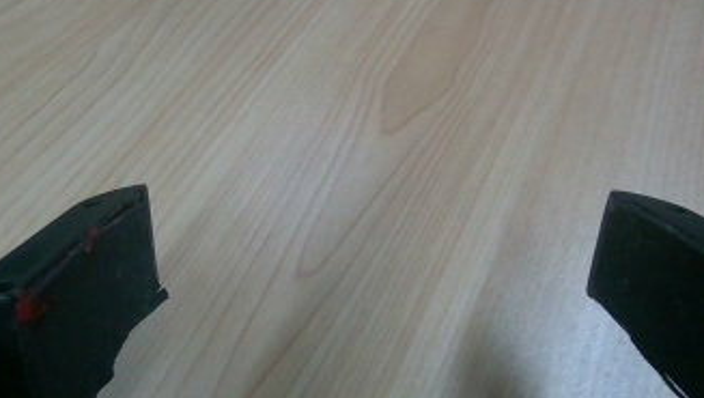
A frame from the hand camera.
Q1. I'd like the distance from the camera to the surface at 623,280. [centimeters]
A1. 8.6 centimeters

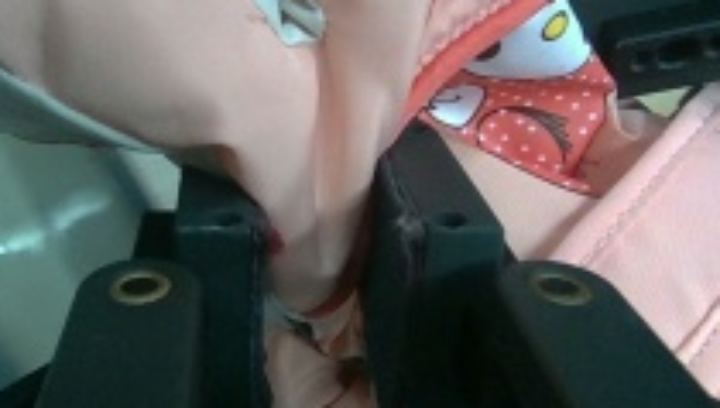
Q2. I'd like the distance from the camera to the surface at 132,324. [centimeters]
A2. 6.5 centimeters

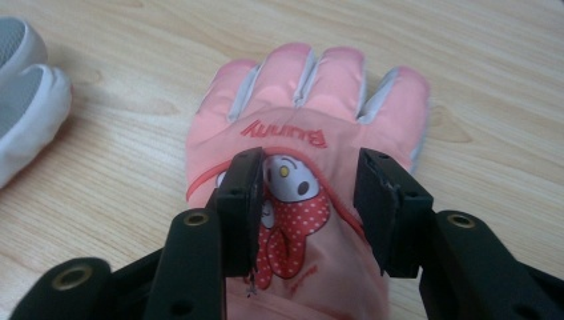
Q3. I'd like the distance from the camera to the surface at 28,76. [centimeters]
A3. 13.0 centimeters

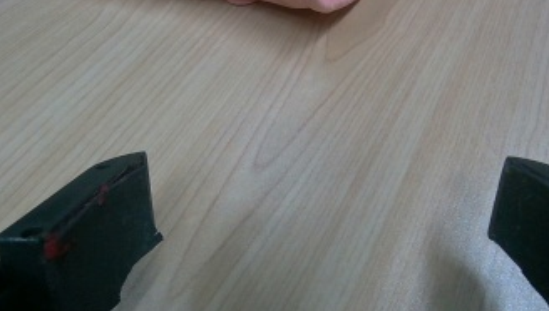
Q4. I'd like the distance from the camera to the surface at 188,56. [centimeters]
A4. 17.0 centimeters

